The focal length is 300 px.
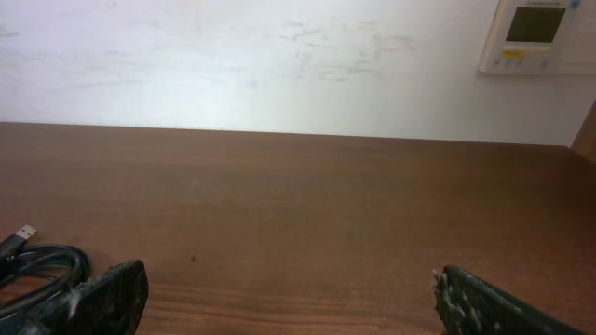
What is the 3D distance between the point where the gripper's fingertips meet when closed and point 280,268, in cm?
23.4

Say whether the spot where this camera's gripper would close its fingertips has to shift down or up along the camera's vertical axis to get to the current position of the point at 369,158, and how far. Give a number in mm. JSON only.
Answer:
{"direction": "up", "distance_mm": 50}

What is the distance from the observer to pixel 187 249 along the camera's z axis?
13.20 inches

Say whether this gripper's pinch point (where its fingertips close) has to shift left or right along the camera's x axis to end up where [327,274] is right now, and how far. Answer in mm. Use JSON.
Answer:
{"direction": "right", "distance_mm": 33}

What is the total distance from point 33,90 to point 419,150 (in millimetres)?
772

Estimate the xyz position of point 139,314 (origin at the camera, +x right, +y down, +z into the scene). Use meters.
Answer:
(-0.047, 0.045, 0.091)

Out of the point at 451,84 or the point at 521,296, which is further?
the point at 451,84

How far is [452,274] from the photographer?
0.288 feet

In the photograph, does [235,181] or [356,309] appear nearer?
[356,309]

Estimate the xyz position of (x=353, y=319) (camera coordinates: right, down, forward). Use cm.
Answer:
(5.2, 13.6, 26.8)

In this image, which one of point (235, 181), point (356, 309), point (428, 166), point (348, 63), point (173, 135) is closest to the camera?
point (356, 309)

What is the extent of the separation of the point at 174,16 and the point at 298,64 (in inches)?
9.20

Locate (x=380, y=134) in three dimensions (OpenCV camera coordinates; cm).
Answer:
(17.6, -6.7, 62.7)

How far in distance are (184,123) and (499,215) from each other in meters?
0.57

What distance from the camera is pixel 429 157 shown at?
551 mm

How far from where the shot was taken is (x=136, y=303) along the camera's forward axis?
0.09m

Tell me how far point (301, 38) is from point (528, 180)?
45.3cm

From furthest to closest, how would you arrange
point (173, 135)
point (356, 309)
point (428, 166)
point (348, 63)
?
point (173, 135) → point (348, 63) → point (428, 166) → point (356, 309)

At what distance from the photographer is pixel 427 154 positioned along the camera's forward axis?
563 mm

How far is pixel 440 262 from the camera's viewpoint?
0.33m

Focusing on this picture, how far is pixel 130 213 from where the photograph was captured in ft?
1.26

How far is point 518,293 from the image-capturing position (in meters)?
0.30

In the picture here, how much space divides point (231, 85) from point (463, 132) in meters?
0.48

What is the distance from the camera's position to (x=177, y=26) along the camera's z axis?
0.54m

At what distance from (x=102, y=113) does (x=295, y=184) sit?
45.1 cm

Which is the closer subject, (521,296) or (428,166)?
(521,296)

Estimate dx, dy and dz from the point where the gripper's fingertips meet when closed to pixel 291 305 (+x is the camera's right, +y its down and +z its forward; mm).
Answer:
(-4, 94, 184)
